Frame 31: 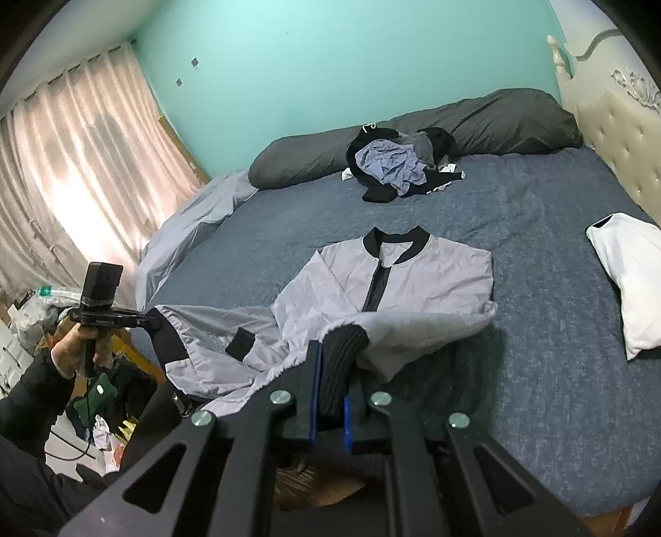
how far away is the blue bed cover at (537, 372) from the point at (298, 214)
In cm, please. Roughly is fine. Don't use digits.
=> ninety-eight centimetres
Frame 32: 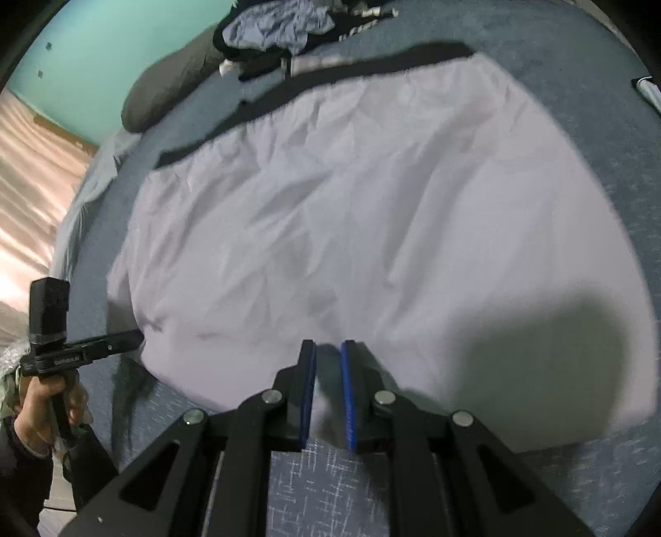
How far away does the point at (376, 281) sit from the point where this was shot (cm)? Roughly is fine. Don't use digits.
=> twelve centimetres
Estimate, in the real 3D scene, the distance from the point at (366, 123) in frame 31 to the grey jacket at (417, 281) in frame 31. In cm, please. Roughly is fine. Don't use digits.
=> one hundred eight centimetres
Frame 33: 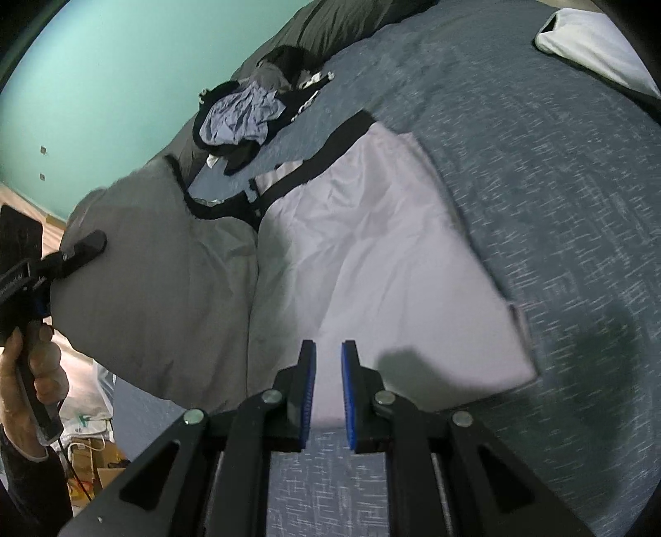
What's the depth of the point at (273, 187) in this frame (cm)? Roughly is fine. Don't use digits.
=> thirty-two centimetres
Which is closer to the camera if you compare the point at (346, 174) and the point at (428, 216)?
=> the point at (428, 216)
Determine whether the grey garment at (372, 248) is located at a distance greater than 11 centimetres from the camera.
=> yes
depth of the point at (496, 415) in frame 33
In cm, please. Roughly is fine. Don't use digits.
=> twelve centimetres
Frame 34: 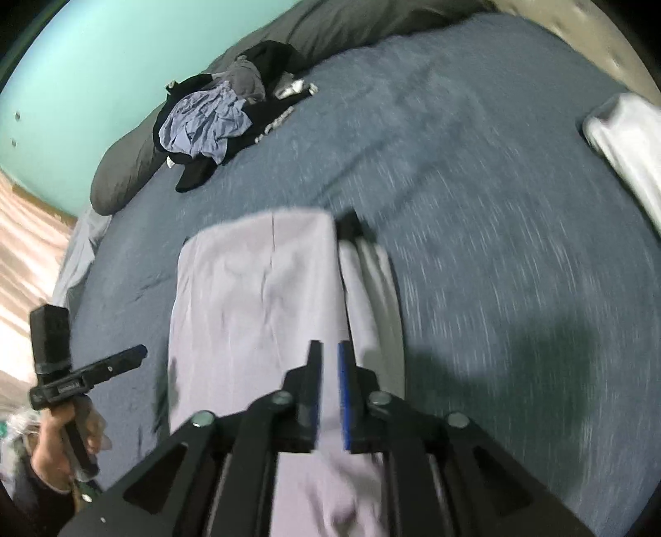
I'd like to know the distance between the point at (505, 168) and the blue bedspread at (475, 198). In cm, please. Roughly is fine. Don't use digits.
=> six centimetres
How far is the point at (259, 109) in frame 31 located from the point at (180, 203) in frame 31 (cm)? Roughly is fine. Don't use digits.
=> one hundred five centimetres
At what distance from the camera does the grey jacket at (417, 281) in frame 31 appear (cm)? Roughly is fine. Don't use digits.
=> fifty centimetres
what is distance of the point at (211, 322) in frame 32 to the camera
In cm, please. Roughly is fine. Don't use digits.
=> fourteen centimetres
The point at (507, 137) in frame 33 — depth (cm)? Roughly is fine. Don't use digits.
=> seventeen centimetres
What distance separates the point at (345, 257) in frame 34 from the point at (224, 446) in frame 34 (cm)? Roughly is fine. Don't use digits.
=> fifteen centimetres
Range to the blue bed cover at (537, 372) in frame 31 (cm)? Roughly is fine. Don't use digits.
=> twenty-seven centimetres
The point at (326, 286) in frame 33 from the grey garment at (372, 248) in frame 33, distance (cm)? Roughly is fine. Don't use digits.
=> five centimetres
